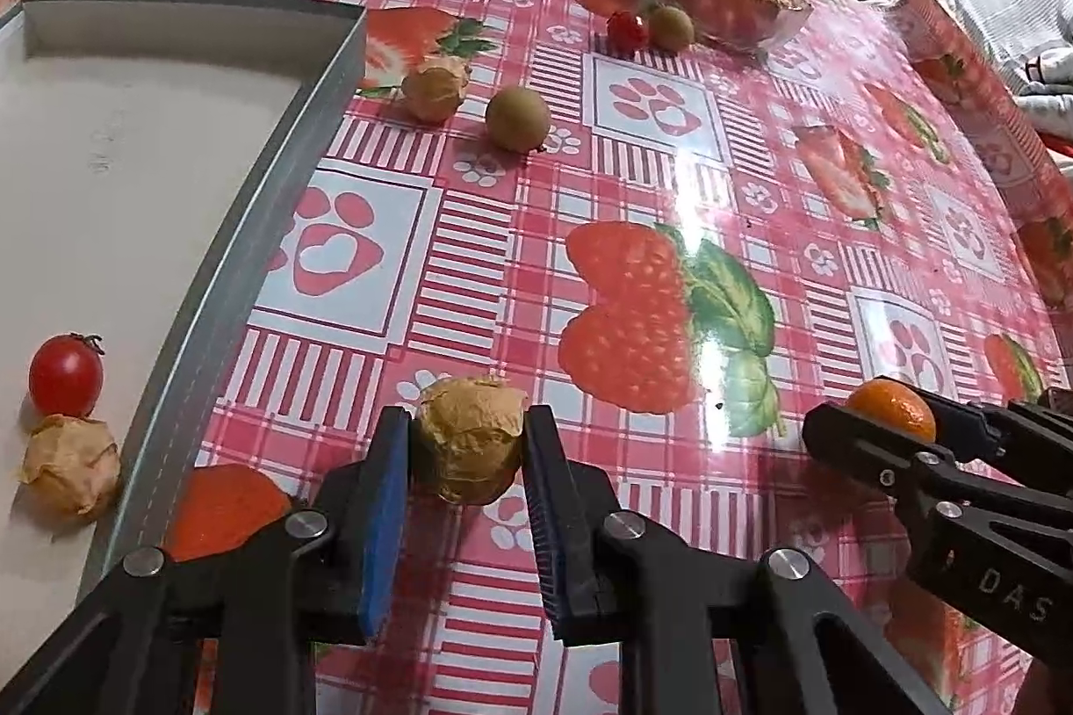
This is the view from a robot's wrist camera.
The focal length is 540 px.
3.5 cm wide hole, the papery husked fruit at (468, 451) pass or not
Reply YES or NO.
YES
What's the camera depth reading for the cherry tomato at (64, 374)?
Roughly 11.1 cm
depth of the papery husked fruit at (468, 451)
Roughly 10.7 cm
